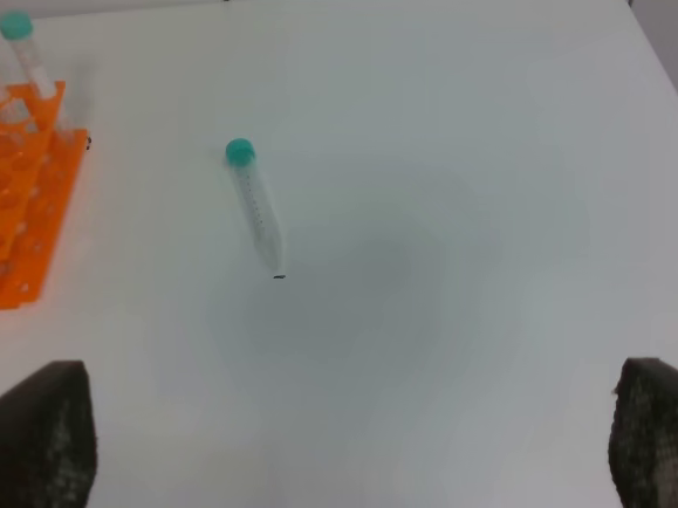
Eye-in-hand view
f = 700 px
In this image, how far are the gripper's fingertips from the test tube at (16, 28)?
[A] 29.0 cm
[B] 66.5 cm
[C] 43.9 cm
[C] 43.9 cm
